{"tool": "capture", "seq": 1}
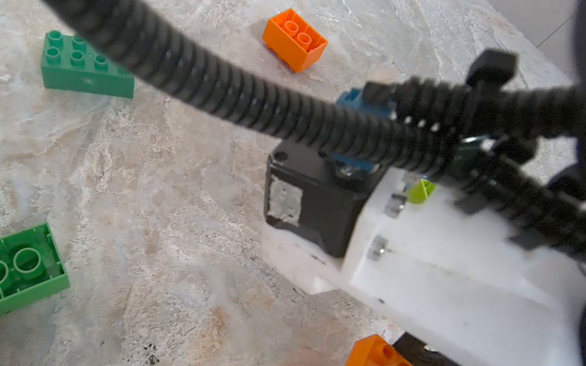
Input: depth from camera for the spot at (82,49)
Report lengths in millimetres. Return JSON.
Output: {"estimate_mm": 236}
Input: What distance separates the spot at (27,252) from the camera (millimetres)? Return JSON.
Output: {"estimate_mm": 155}
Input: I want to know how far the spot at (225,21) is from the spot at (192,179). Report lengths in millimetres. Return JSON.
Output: {"estimate_mm": 171}
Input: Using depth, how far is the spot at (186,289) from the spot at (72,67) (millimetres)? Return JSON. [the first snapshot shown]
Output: {"estimate_mm": 160}
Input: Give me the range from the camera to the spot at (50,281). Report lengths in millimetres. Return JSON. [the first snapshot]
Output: {"estimate_mm": 153}
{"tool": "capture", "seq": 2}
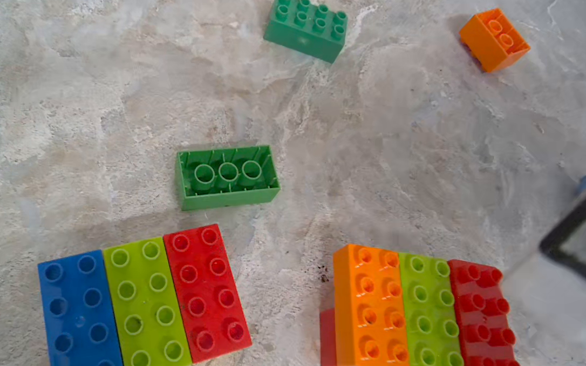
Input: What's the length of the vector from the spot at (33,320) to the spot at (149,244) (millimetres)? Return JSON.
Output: {"estimate_mm": 79}
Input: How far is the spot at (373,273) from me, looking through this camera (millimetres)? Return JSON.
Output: {"estimate_mm": 212}
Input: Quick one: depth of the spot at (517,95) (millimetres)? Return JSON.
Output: {"estimate_mm": 392}
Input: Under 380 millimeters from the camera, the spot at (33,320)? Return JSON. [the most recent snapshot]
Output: {"estimate": true}
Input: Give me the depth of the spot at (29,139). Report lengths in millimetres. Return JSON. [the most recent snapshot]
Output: {"estimate_mm": 206}
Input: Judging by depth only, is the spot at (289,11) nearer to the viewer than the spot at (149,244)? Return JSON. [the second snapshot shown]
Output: {"estimate": false}
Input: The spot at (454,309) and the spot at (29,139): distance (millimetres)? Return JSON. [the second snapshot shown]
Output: {"estimate_mm": 276}
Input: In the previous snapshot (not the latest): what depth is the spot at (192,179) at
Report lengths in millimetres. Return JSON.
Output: {"estimate_mm": 243}
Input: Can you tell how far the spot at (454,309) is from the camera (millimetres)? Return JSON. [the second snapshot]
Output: {"estimate_mm": 227}
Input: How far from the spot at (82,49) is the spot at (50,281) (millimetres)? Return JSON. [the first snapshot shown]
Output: {"estimate_mm": 160}
